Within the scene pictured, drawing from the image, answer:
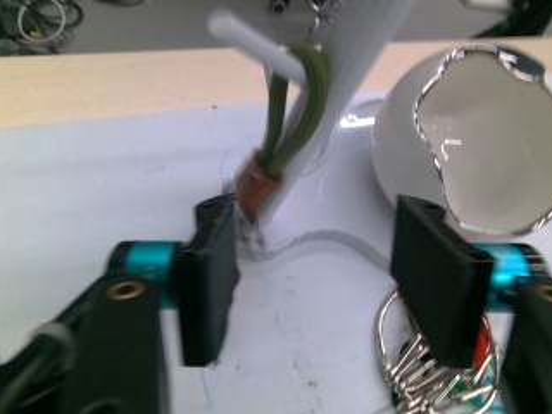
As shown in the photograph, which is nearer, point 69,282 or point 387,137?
point 69,282

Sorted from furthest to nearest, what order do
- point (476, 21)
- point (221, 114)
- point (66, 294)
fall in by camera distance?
point (476, 21), point (221, 114), point (66, 294)

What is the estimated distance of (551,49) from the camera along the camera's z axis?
0.539 metres

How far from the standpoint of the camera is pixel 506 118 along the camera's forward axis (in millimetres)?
277

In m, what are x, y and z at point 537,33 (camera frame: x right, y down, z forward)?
(0.893, -0.592, 1.258)

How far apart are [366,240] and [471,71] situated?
5.26 inches

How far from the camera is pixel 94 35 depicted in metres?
1.111

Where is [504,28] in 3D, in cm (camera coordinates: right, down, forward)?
(79.0, -61.6, 127.4)

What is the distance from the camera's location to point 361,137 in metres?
0.310

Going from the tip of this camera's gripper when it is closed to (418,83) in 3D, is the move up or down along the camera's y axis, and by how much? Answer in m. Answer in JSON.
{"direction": "up", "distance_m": 0.083}

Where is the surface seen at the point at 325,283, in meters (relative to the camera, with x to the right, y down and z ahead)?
(0.034, 0.053, 0.257)

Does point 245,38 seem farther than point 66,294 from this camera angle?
No

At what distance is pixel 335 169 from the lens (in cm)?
28.7

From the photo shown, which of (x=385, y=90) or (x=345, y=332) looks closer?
(x=345, y=332)

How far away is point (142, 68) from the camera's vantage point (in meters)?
0.317

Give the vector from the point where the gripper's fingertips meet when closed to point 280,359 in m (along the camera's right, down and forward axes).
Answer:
(-0.008, 0.085, 0.114)

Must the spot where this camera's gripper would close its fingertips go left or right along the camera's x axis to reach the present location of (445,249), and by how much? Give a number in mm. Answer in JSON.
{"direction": "right", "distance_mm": 26}

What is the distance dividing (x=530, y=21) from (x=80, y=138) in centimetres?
150.1

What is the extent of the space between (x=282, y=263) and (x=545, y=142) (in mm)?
206

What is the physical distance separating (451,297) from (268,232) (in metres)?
0.175

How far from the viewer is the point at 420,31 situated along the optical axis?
160.4 centimetres

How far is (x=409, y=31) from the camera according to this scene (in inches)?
62.23

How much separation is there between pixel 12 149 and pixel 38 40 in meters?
1.018

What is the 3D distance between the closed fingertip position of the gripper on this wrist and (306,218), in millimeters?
147

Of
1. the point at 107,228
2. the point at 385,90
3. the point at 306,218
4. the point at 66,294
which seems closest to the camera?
the point at 66,294

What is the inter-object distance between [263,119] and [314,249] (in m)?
0.114

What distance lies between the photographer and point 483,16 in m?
1.824
